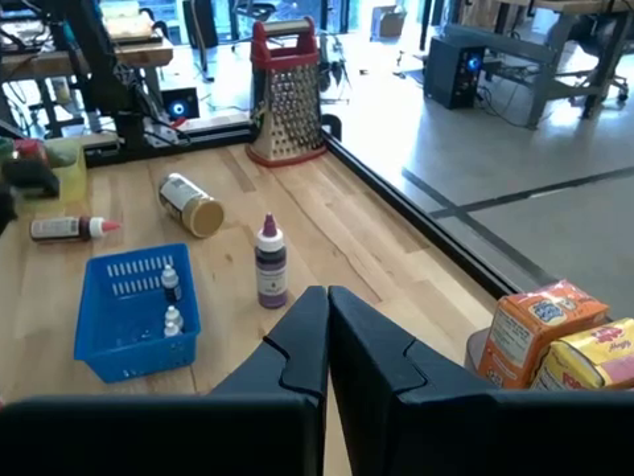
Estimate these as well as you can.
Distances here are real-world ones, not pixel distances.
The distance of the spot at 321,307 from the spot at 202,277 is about 18.9 inches.
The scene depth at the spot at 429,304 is 20.4 inches.
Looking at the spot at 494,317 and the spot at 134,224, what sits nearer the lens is the spot at 494,317.
